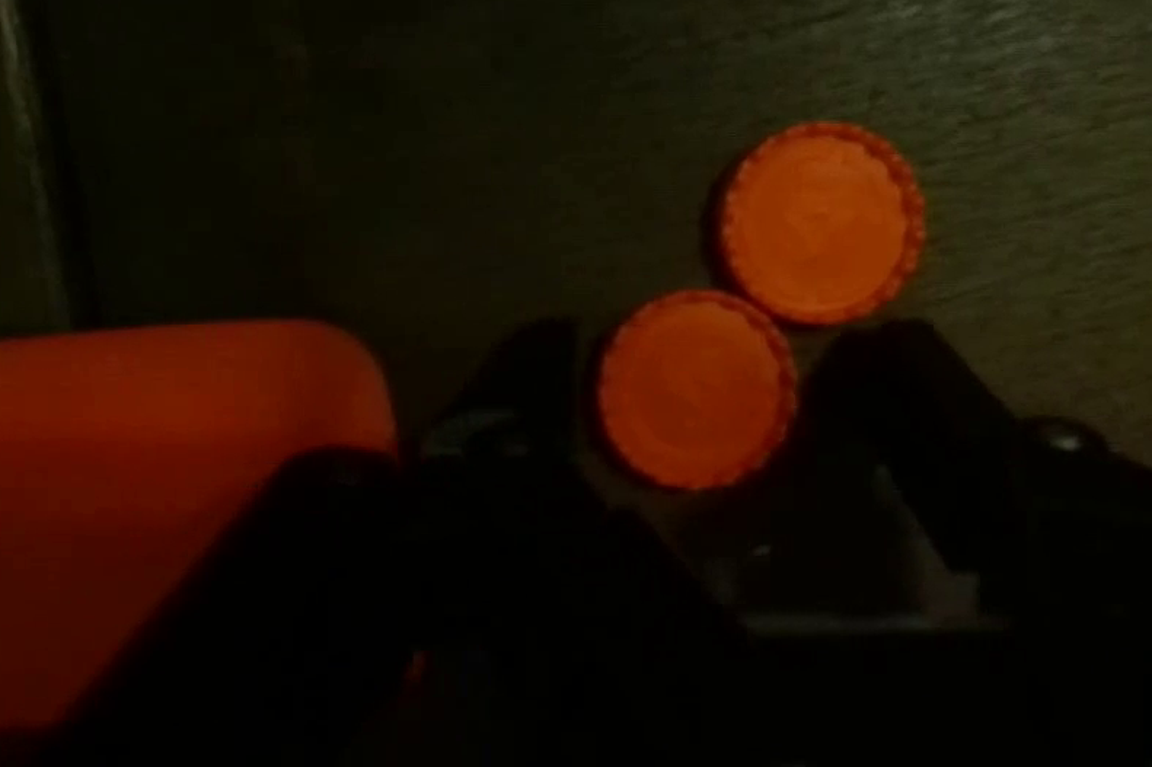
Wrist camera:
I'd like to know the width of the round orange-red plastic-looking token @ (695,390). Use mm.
30 mm

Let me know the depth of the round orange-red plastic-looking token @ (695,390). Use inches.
Maybe 6.5 in.

